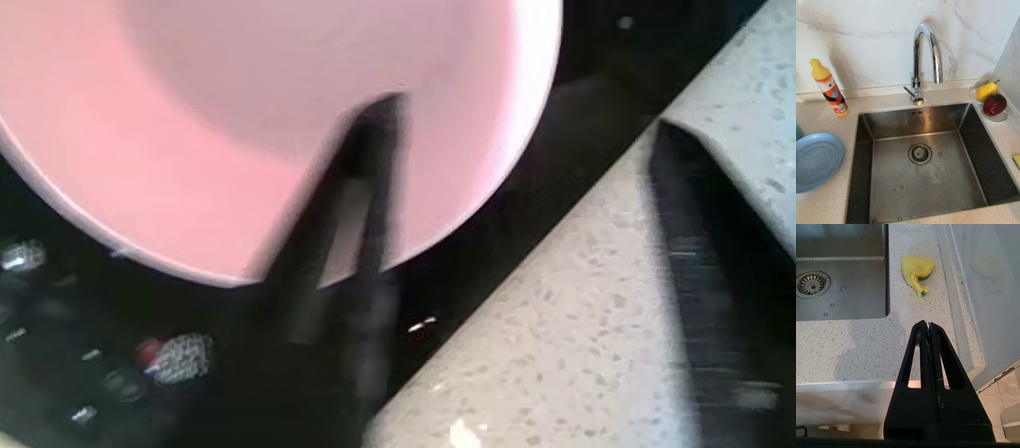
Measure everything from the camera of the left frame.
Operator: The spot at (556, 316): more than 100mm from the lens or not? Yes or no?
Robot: yes
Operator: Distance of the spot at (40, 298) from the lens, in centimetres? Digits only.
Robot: 25
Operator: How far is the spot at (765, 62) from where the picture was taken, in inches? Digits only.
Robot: 8
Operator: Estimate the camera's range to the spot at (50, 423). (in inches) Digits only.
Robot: 10
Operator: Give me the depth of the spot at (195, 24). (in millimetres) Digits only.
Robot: 197
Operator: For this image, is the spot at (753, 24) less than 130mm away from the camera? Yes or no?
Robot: no
